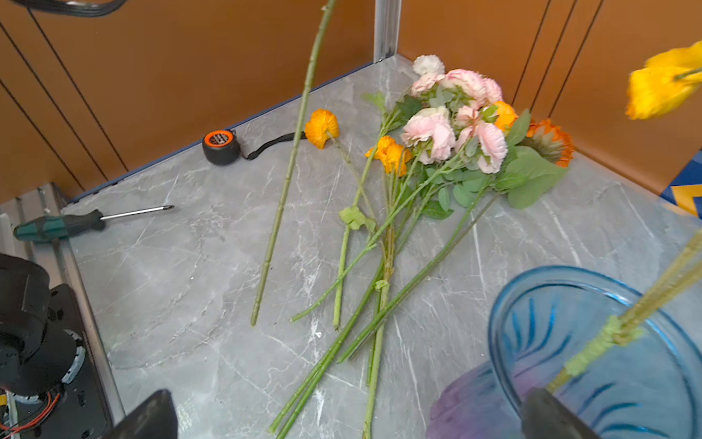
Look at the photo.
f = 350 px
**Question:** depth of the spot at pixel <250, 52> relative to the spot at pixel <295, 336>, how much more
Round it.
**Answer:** 0.25 m

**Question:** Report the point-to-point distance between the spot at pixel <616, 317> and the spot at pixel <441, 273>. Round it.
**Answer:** 0.27 m

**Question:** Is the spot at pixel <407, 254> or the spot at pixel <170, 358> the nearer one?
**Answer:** the spot at pixel <170, 358>

